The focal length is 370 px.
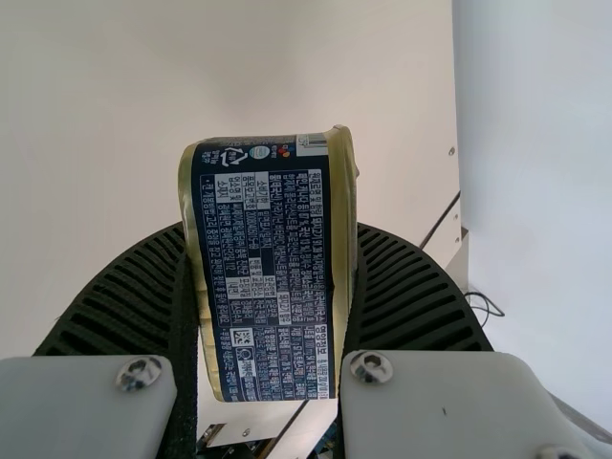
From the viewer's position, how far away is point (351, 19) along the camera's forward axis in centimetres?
31.5

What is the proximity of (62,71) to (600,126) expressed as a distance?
0.58 meters

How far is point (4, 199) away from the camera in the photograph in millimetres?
196

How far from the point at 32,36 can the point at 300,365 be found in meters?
0.19

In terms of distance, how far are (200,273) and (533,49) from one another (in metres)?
0.52

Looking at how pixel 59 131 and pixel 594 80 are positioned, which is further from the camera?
pixel 594 80

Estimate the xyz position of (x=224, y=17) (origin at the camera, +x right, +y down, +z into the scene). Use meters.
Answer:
(-0.052, -0.130, 0.234)

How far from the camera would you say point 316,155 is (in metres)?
0.10

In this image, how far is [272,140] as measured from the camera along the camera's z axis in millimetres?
109

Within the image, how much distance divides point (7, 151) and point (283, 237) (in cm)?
17.0

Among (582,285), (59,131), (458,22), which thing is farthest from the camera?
(582,285)

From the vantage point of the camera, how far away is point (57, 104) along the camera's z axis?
0.19 meters

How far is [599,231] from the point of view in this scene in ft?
2.06

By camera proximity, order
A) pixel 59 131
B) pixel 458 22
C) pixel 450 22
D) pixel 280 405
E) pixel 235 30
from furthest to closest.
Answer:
pixel 280 405 → pixel 458 22 → pixel 450 22 → pixel 235 30 → pixel 59 131

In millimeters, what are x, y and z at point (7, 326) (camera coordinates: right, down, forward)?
(-187, 64, 230)

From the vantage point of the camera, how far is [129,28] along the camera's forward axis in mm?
200

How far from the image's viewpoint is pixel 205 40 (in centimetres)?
23.3

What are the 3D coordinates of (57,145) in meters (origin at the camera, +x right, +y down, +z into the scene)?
(-0.136, -0.042, 0.202)

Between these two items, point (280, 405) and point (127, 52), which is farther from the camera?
point (280, 405)

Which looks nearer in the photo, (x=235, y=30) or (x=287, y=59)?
(x=235, y=30)

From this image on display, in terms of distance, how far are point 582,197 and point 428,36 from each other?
0.39 m

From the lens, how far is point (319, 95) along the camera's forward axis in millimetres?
333

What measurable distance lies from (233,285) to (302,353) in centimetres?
3.2
